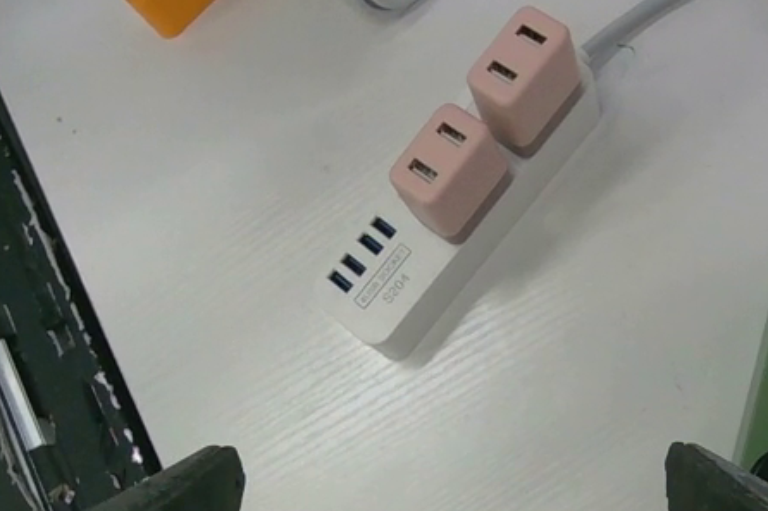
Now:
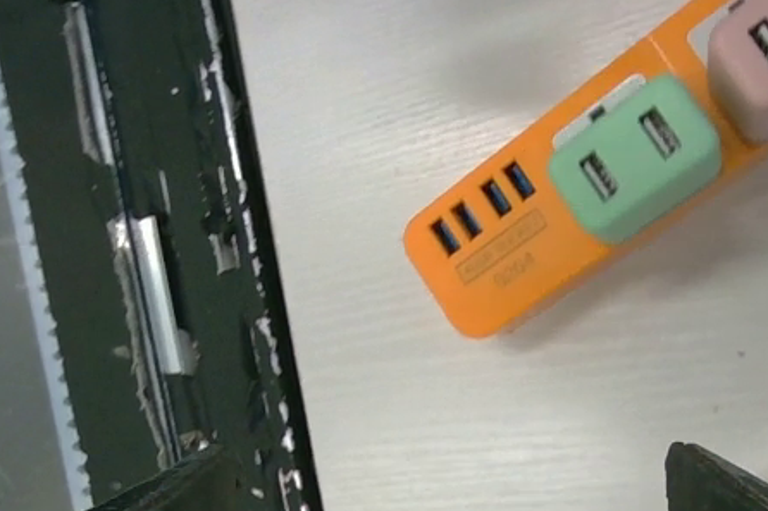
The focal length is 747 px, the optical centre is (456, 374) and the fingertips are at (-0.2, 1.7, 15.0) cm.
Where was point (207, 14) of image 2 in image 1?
[22, 192]
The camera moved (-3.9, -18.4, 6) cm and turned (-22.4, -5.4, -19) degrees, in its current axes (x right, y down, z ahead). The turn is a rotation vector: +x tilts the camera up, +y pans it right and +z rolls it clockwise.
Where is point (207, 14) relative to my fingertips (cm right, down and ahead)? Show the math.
In image 1: (22, 192)
Lens distortion: small
With the camera's turn undone = (22, 192) rotated by (22.4, 5.4, 19) degrees = (171, -305)
Disparity in y = -305 - 14 = -319 px
Pixels from centre = -305 - 374 = -679 px
Depth = (focal length * move down - pixels from centre * move ahead) / disparity = (747 * (-18.4) - (-679) * 6) / (-319) = (-13744.8 - (-4074)) / (-319) = -9670.8 / (-319) = 30.3 cm
Right of the camera ~ -10.1 cm
Down from the camera ~ -14.7 cm
Offset = (right, down, depth) - fingertips = (-10.1, -14.7, 30.3) - (-0.2, 1.7, 15.0) = (-9.9, -16.4, 15.3) cm
Is that point where the fingertips would close? no
